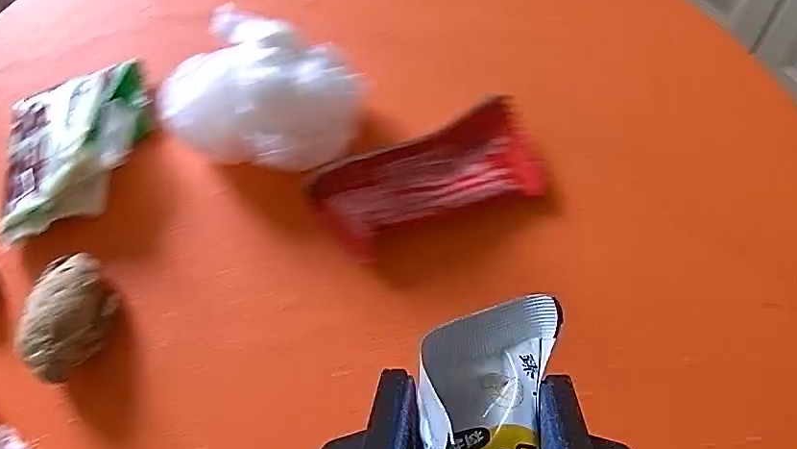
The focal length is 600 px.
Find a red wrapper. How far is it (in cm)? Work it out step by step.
Pixel: (432, 180)
Opposite edges: (335, 221), (530, 141)
Apparent span = √((530 − 335)² + (221 − 141)²) = 211 px
Actual span ≈ 6.8 cm
Distance = focal length × actual span ÷ apparent span = 600 × 6.8 ÷ 211 = 19.3 cm
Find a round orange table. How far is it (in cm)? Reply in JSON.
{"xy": [663, 300], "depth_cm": 18.0}
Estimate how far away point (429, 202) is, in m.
0.183
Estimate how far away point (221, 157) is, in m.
0.183
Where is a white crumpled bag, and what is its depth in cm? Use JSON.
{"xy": [264, 98], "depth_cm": 16.4}
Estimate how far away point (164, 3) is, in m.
0.234
